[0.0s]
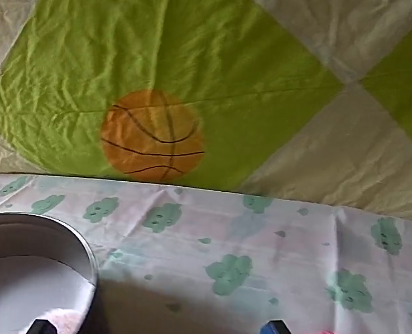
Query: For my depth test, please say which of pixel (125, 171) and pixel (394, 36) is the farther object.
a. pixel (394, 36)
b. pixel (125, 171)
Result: b. pixel (125, 171)
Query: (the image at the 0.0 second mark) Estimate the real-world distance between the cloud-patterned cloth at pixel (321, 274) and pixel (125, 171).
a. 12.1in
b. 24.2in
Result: a. 12.1in
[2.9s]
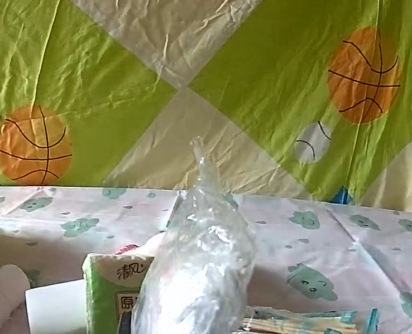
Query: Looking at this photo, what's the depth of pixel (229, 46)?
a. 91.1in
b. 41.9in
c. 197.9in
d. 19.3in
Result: d. 19.3in
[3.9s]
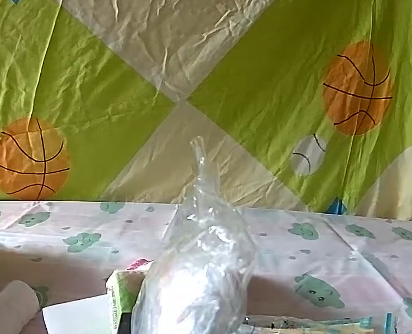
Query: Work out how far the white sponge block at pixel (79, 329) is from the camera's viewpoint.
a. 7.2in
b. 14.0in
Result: a. 7.2in
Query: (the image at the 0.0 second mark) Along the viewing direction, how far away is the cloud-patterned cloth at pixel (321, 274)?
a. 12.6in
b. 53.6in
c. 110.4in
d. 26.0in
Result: a. 12.6in
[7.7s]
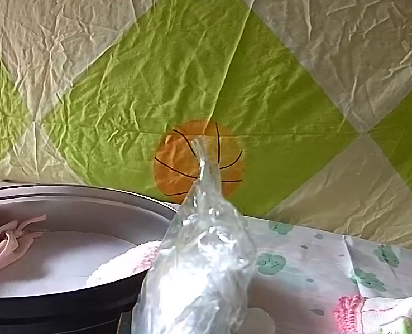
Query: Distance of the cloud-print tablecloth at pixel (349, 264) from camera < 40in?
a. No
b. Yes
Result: b. Yes
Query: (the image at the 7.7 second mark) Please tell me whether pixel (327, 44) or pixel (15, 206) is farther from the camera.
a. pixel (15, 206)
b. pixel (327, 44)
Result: b. pixel (327, 44)
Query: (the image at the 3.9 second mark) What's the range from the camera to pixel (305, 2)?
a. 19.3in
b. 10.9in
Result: a. 19.3in
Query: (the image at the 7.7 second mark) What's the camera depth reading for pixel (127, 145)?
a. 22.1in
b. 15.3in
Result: a. 22.1in
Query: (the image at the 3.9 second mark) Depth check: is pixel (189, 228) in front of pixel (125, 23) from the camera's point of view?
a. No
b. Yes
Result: b. Yes
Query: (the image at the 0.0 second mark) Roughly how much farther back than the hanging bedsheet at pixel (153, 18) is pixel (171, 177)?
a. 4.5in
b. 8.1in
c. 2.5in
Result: a. 4.5in
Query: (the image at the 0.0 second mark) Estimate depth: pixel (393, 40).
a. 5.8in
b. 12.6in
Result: b. 12.6in
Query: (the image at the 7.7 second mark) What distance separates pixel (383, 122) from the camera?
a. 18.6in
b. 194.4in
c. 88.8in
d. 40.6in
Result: a. 18.6in
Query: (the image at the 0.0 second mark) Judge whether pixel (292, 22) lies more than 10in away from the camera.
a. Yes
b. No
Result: a. Yes
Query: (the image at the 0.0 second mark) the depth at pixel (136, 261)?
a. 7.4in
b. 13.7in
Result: b. 13.7in
